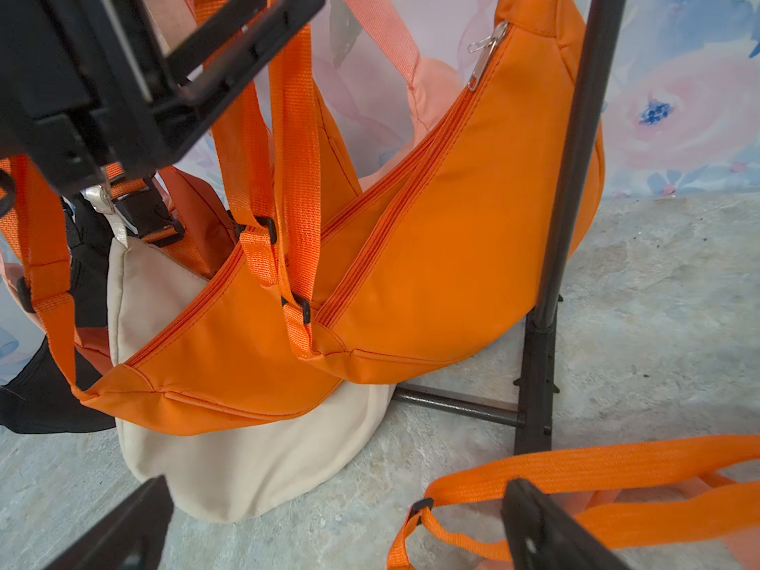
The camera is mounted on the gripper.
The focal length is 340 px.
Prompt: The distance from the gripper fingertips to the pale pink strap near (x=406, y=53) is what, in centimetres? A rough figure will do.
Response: around 27 cm

